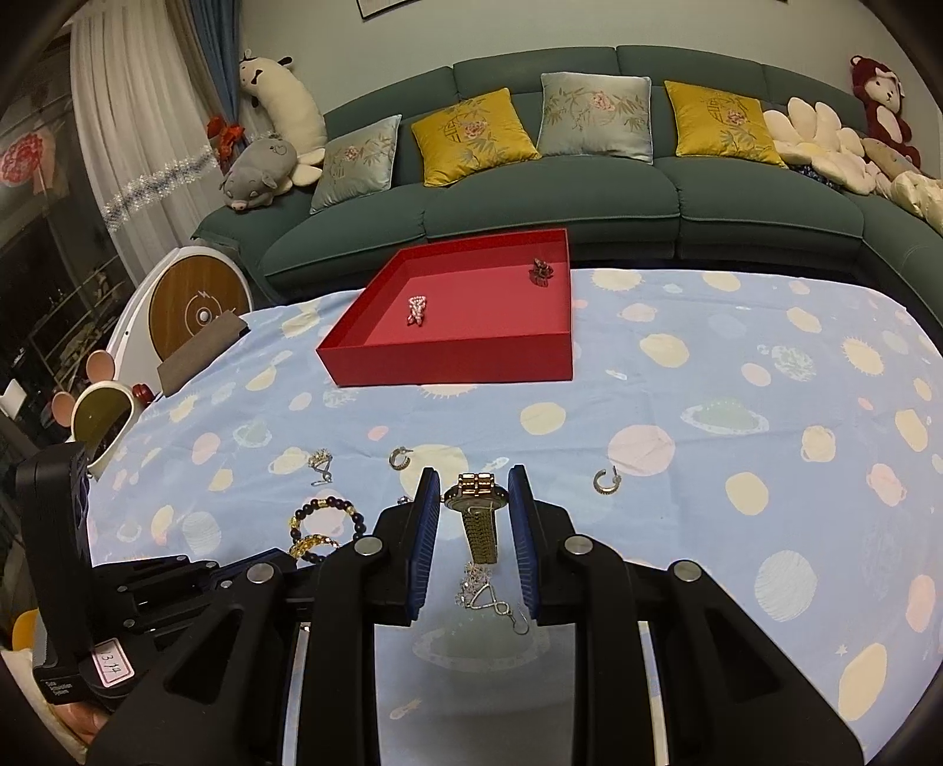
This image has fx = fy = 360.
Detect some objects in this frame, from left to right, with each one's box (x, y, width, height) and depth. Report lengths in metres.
grey plush toy: [220, 138, 77, 74], 1.053 m
light grey cushion: [311, 115, 91, 99], 1.195 m
red box: [316, 229, 257, 158], 0.404 m
silver brooch: [407, 296, 19, 30], 0.429 m
yellow cushion: [412, 88, 128, 99], 1.056 m
light grey cushion: [538, 72, 115, 91], 0.941 m

